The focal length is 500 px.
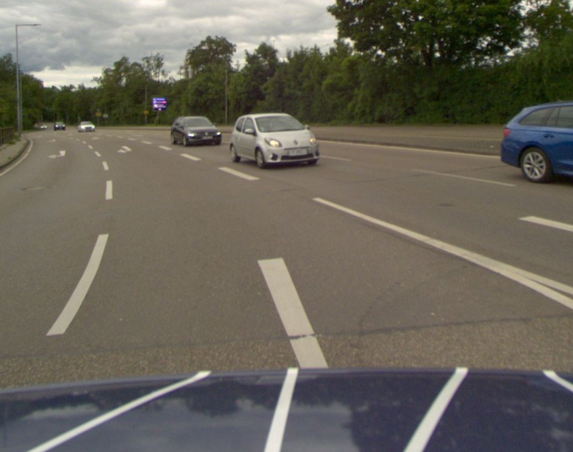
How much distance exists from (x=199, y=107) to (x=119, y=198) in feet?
218

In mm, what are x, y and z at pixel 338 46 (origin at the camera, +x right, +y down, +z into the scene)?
(5033, -17205, 45926)

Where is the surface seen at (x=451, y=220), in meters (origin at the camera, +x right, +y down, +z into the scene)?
(2.30, -0.10, 7.06)

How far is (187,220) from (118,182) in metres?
5.69

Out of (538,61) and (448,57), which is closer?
(538,61)

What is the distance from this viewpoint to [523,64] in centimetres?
2468

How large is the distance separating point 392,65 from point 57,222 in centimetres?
3172

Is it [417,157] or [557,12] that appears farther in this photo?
[557,12]

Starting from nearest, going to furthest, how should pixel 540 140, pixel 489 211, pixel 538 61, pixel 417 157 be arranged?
pixel 489 211 < pixel 540 140 < pixel 417 157 < pixel 538 61

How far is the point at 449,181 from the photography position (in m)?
10.2

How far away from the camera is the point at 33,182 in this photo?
45.3 feet

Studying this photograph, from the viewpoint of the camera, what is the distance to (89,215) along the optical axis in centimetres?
875

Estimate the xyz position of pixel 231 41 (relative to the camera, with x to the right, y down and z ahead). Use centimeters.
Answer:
(-841, -2752, 7139)

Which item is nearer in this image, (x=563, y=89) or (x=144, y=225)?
(x=144, y=225)

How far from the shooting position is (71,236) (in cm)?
724

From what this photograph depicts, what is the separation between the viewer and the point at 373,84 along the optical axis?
3690 centimetres

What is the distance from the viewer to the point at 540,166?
8.62 meters

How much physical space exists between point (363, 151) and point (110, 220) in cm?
1116

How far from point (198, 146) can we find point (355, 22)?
49.5 ft

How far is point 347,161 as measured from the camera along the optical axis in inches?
582

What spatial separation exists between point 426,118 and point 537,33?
9.29m

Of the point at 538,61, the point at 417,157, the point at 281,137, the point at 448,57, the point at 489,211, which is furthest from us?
the point at 448,57

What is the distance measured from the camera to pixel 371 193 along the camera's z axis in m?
9.29
